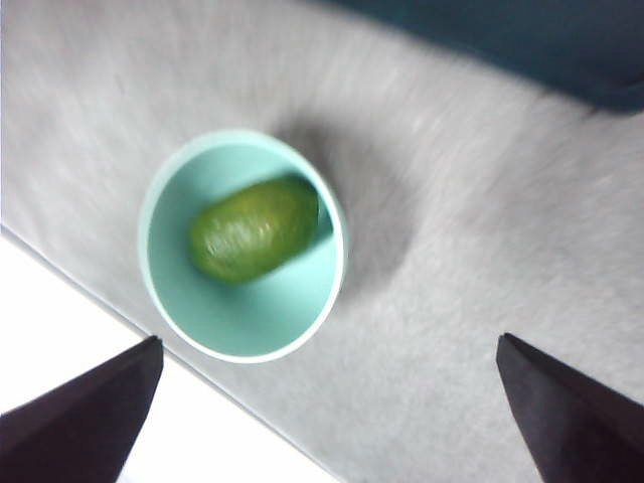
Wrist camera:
(1) What's the depth to the bowl @ (242, 333) in cm? Format: JSON
Solution: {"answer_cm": 25.5}
(2) How much distance separates the camera from pixel (292, 338) in cm? Format: JSON
Solution: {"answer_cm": 24.0}
(3) Along the viewing direction, how far away is pixel (322, 367) in cm? Format: JSON
Solution: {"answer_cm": 28.5}
(4) Is pixel (346, 227) or pixel (603, 433) the nearer one? Format: JSON
Solution: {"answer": "pixel (603, 433)"}
(5) How much distance separates the camera from pixel (201, 53) in cm? Format: JSON
Solution: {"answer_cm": 30.2}
(6) between pixel (411, 144) and pixel (45, 459) which is further from camera
Format: JSON
Solution: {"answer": "pixel (411, 144)"}
(7) Judging from the image, how far is the bowl @ (242, 333) from pixel (603, 433) in cm? Format: JSON
Solution: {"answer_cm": 20.1}
